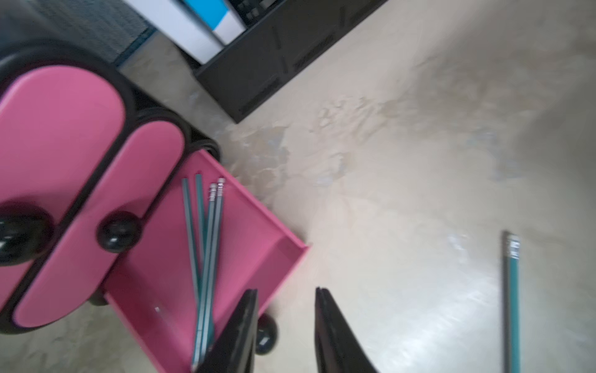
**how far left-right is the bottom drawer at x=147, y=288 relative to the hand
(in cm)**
15.6 to the left

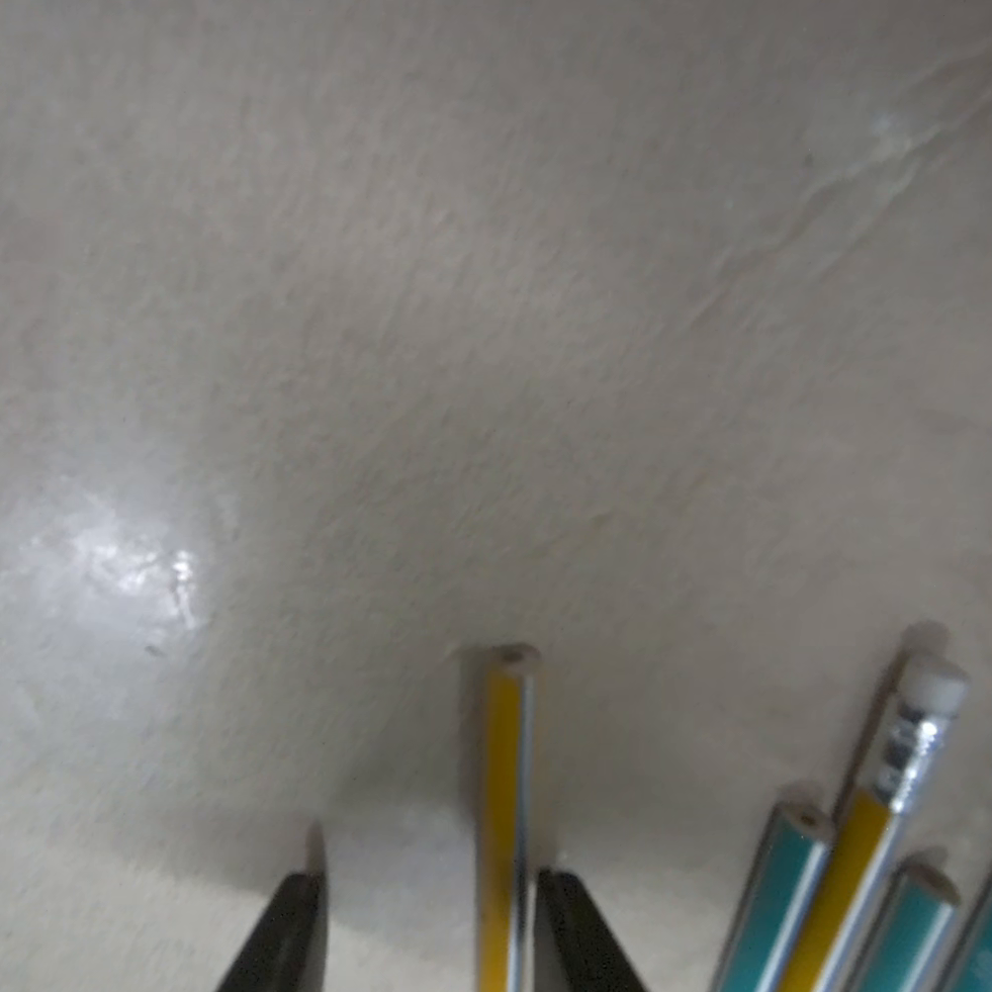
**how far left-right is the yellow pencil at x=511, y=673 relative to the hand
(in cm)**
0.9 to the right

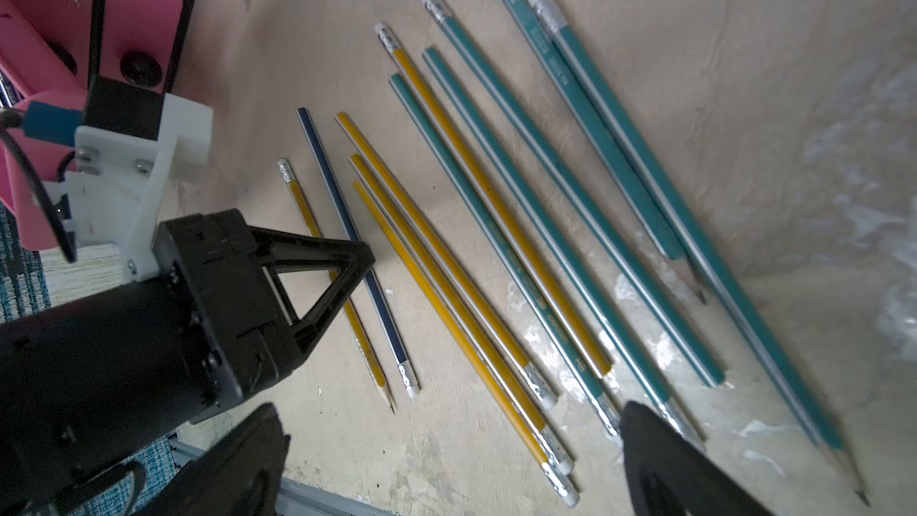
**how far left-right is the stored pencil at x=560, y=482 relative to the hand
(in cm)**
4.9 to the right

